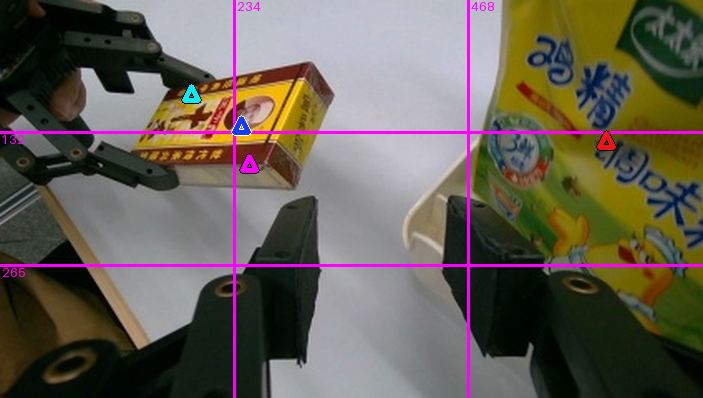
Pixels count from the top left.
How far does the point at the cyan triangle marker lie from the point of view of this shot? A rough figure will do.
215mm.
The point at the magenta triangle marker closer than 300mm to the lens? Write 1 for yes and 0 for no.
1
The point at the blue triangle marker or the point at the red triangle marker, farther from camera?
The point at the blue triangle marker.
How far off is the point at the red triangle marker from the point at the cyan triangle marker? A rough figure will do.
211mm.
